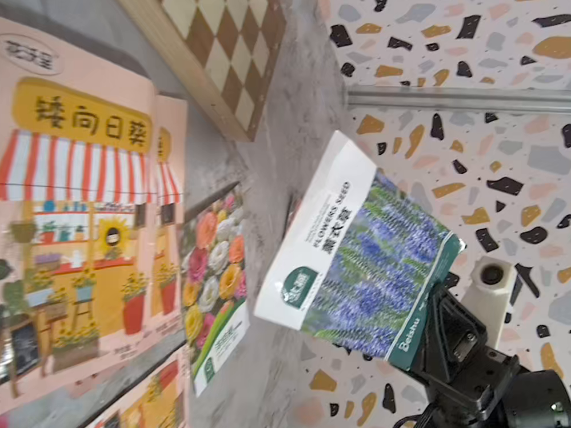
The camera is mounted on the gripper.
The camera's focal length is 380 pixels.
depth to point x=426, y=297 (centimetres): 32
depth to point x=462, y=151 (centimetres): 78
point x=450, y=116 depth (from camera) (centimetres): 80
